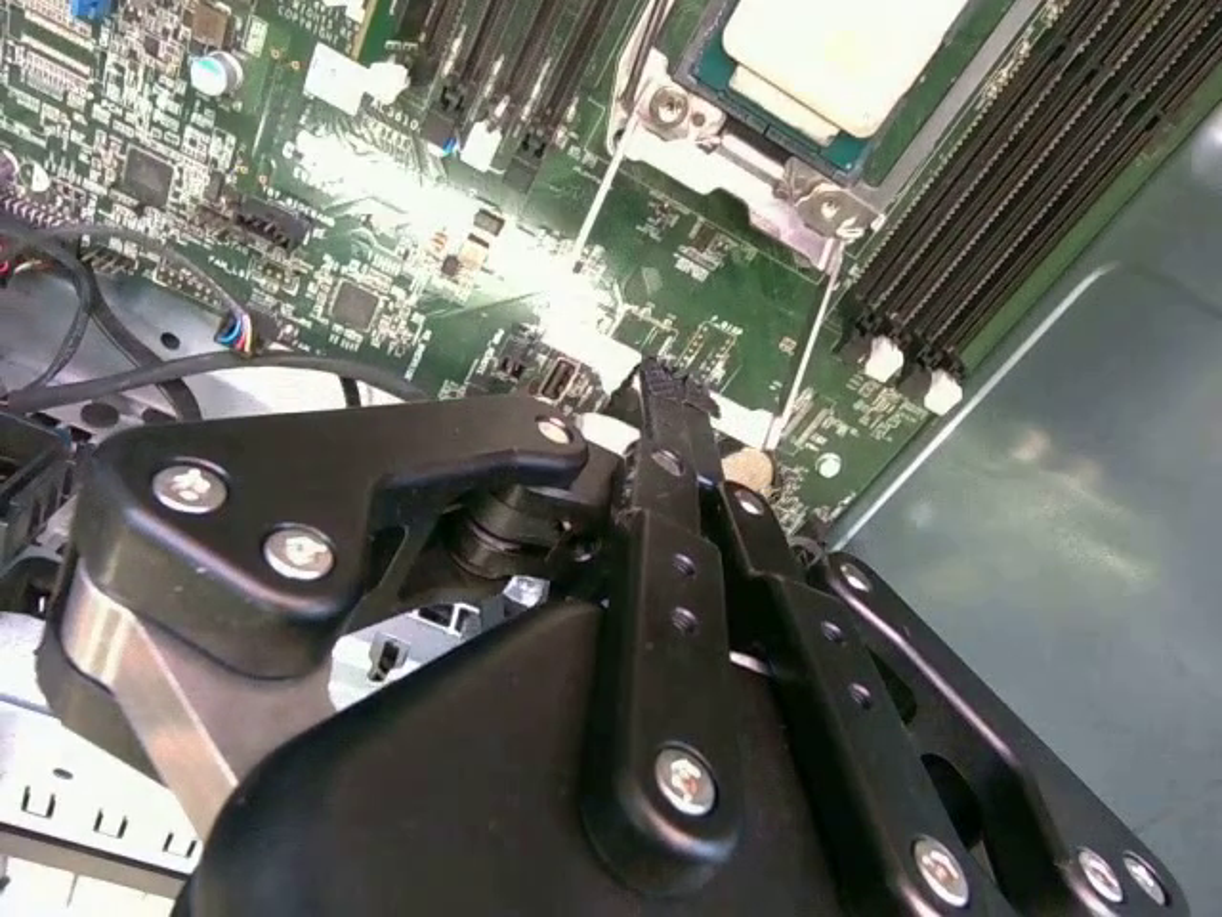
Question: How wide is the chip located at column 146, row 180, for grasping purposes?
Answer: Approximately 1.2 cm.

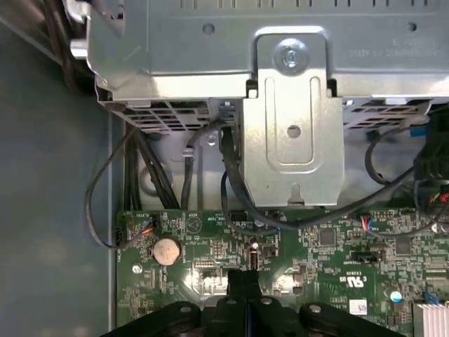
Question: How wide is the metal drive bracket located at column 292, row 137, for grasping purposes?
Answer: Approximately 4.8 cm.

